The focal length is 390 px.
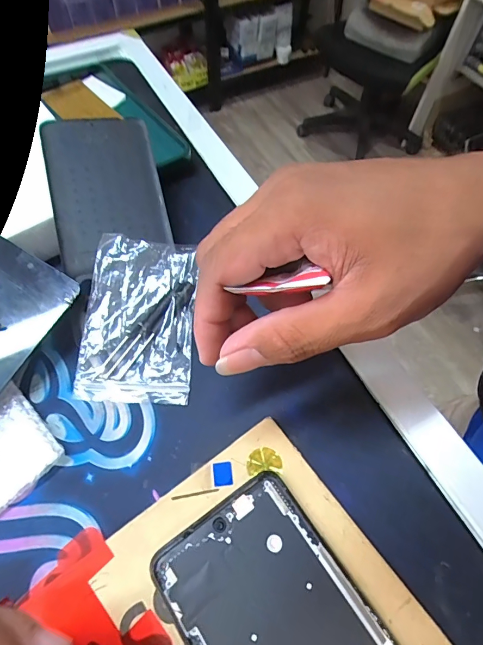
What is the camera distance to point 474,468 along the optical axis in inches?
8.67

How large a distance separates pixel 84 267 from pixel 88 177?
2.60 inches

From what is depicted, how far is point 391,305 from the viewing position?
0.144 meters

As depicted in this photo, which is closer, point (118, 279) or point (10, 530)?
point (10, 530)

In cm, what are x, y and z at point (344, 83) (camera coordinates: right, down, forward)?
(46.8, -108.4, 175.2)

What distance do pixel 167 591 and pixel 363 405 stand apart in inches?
5.65

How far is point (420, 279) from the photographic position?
14.4 centimetres

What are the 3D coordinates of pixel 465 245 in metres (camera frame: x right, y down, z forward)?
(0.085, -0.029, 0.146)

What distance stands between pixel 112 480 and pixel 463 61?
2.045 m

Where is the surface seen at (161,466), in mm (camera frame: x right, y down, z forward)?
(-45, 80, 216)

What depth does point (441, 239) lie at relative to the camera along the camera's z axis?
143mm

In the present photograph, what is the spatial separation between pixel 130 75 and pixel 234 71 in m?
1.601

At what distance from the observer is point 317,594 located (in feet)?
0.590

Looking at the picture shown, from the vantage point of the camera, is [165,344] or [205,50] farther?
[205,50]

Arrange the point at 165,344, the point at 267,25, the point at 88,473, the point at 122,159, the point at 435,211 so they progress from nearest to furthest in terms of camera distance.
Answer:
1. the point at 435,211
2. the point at 88,473
3. the point at 165,344
4. the point at 122,159
5. the point at 267,25

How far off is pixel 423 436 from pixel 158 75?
0.405 metres

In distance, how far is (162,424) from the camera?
228 millimetres

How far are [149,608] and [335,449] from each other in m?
0.123

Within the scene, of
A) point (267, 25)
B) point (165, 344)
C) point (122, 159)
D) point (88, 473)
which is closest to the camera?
point (88, 473)

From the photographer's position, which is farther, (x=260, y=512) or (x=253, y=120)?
(x=253, y=120)

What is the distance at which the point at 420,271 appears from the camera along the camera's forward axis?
0.143m

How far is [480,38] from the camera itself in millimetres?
1454

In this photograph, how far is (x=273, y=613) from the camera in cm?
17.6
